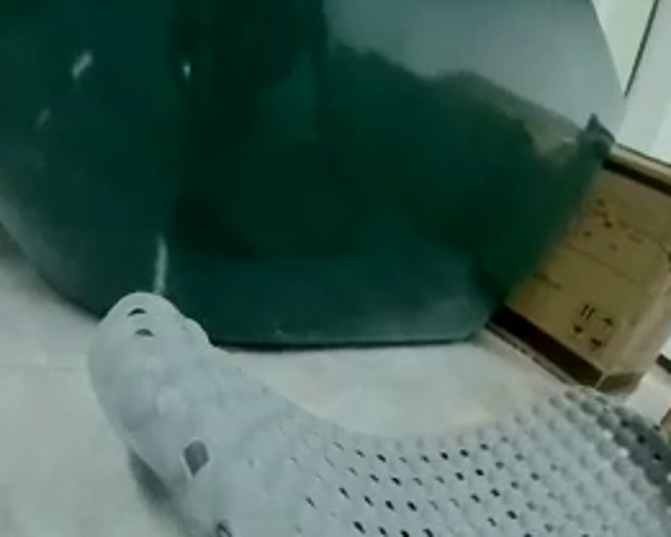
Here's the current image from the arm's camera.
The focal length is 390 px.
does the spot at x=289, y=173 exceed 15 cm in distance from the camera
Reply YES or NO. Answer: YES
